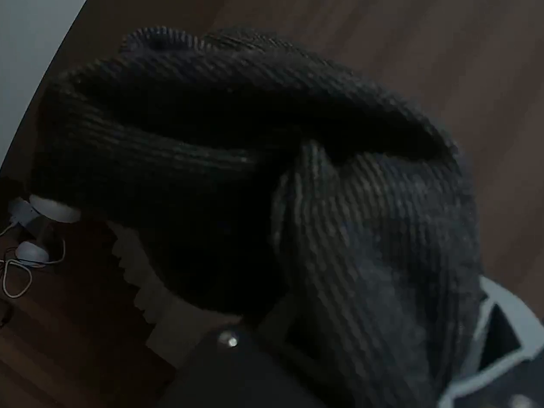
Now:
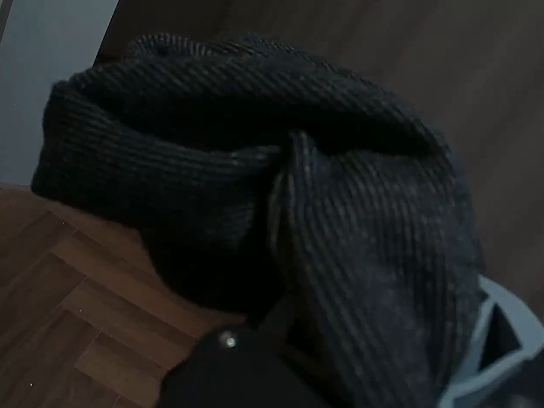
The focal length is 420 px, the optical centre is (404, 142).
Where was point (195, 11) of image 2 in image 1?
hidden
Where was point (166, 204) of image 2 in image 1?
on the gripper
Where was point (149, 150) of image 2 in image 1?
on the gripper
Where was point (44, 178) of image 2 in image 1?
on the gripper
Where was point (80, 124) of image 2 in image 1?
on the gripper
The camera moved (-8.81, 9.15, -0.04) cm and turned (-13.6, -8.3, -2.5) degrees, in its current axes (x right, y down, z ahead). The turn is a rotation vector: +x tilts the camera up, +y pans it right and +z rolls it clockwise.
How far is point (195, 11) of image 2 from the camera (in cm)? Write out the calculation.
In image 1: hidden, so can't triangulate
Depth by eye ≈ 183.5 cm
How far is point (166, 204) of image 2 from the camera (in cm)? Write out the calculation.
In image 1: it moves with the camera, so can't triangulate
Depth by eye ≈ 6.7 cm
